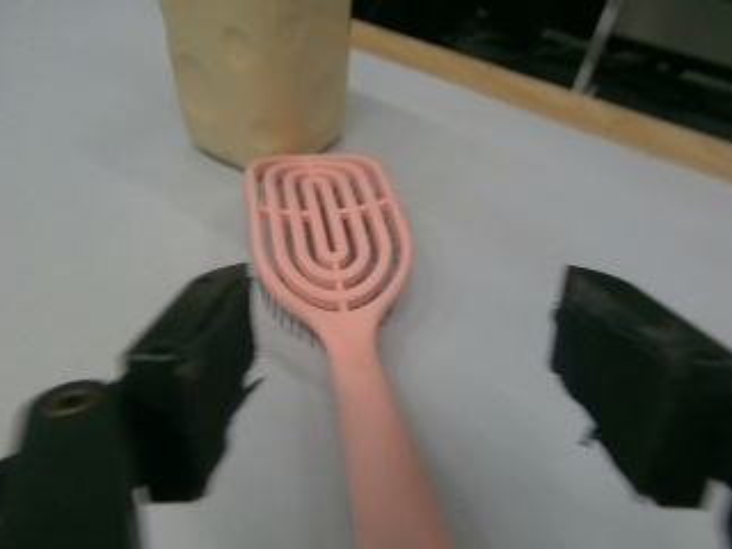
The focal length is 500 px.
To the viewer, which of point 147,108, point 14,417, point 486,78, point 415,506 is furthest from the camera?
point 486,78

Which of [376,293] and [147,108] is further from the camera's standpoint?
[147,108]

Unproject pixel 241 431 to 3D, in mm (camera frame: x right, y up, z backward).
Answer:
(-49, -62, -196)

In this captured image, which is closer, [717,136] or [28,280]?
[28,280]

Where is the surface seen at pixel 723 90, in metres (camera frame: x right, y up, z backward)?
(1.279, 0.658, -1.794)

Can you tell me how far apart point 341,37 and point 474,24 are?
2025 mm

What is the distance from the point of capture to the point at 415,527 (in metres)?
0.149

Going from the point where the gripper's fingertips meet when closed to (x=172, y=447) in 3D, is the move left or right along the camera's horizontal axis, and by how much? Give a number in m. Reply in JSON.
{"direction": "left", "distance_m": 0.033}

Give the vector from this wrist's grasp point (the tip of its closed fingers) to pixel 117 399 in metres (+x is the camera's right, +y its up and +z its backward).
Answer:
(-0.040, -0.011, 0.045)

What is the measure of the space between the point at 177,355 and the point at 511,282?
21.7 cm

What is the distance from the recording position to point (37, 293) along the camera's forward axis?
0.232 metres

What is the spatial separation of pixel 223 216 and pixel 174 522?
16.0 centimetres

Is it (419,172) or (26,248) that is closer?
(26,248)

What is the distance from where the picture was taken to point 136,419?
0.069 metres

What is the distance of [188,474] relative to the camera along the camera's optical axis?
0.234 feet

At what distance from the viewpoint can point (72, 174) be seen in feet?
0.960

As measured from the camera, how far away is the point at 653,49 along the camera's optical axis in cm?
145.8

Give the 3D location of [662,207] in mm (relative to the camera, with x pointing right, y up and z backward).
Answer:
(183, 42, -311)

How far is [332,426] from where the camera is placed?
20.0 centimetres

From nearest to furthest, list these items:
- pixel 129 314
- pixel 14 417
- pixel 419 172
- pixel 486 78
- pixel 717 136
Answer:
pixel 14 417, pixel 129 314, pixel 419 172, pixel 486 78, pixel 717 136

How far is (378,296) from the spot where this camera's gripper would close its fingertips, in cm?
10.4

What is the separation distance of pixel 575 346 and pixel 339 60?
0.241 m

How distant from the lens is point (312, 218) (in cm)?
23.3

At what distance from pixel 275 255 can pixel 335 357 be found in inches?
2.16

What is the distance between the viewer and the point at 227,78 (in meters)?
0.251

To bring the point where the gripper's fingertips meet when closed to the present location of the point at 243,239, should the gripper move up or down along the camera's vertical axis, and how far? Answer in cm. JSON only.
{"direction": "up", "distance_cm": 2.6}
